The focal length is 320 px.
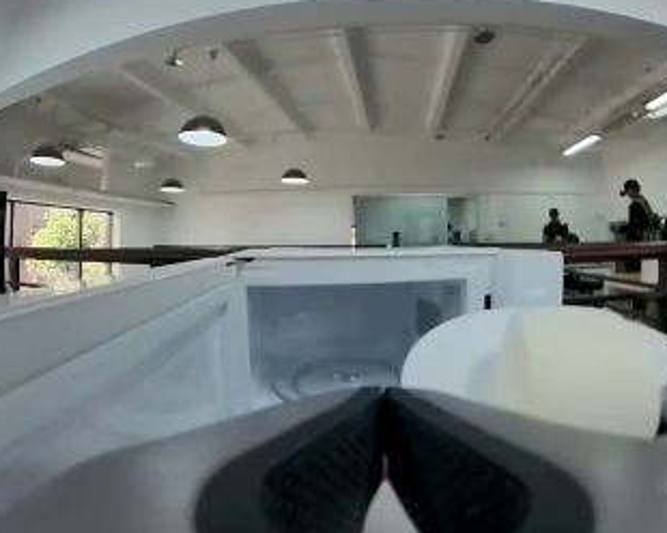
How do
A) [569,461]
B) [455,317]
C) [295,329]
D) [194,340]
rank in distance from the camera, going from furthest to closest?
[295,329], [455,317], [194,340], [569,461]

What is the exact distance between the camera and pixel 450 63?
3093 millimetres

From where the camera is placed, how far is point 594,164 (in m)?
3.780

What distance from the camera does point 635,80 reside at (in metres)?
2.713

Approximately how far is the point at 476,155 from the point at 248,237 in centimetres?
345.2

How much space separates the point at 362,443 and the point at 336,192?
4.416m

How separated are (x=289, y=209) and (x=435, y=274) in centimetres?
425.4

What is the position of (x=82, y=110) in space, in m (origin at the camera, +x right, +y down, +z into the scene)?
(-3.314, -1.901, 3.437)

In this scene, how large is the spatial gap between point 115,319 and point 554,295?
473 mm

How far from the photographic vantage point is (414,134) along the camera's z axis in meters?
4.139

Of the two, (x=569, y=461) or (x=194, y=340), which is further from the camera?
(x=194, y=340)

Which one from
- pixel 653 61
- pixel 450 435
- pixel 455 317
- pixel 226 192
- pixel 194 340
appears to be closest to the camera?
pixel 450 435

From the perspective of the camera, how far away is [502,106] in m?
3.836

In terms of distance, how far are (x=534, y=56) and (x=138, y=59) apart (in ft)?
12.726

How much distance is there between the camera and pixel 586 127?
145.10 inches

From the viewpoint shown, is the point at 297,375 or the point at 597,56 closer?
the point at 297,375

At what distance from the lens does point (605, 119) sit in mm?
3438

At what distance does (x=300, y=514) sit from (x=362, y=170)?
14.707ft

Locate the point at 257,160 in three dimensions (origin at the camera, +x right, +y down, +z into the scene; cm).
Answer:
(-112.3, -151.4, 449.9)

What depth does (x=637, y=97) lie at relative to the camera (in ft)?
9.396

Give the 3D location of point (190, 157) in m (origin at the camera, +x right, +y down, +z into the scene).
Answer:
(-2.201, -1.599, 4.614)

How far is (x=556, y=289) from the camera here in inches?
15.34
